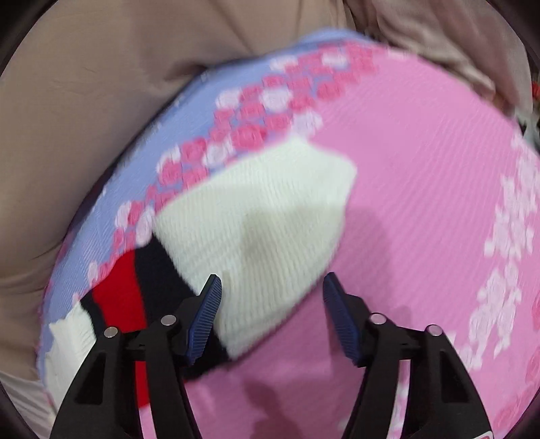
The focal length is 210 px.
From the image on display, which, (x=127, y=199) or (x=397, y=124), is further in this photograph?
(x=127, y=199)

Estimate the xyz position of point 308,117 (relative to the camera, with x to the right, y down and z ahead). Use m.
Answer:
(0.029, -0.086, 0.143)

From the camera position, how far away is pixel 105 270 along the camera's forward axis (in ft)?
0.537

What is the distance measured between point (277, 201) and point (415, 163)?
0.095 metres

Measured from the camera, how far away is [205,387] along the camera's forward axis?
91 mm

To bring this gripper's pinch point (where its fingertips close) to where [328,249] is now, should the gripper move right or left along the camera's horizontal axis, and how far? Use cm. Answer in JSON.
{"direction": "right", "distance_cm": 2.9}

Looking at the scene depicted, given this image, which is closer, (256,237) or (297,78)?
(256,237)

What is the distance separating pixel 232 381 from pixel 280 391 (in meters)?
0.027

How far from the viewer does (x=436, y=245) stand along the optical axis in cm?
8.7

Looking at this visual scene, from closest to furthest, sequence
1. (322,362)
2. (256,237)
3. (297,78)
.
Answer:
(322,362) → (256,237) → (297,78)

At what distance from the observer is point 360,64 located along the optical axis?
5.97 inches

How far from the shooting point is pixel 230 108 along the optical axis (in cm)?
17.7

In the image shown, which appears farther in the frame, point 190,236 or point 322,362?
point 190,236

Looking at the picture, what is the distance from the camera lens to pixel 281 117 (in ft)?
0.495

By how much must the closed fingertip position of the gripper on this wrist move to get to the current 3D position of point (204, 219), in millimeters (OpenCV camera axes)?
(-44, -42, 0)

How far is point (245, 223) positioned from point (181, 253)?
0.048 meters

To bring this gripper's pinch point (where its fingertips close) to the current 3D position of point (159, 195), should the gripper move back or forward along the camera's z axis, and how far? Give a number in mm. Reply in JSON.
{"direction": "forward", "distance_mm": 36}

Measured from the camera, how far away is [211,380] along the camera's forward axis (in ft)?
0.310

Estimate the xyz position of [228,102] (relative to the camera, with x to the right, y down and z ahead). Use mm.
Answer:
(-44, -129, 182)

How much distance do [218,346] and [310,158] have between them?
0.128 m

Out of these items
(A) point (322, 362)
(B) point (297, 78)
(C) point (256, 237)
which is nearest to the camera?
(A) point (322, 362)

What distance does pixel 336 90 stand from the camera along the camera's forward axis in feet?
0.478

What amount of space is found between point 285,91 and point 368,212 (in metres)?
0.138

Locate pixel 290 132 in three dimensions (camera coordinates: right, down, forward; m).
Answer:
(0.014, -0.071, 0.143)

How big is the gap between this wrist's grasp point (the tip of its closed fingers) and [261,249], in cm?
3.1

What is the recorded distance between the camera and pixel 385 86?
134mm

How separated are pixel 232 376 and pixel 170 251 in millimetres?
89
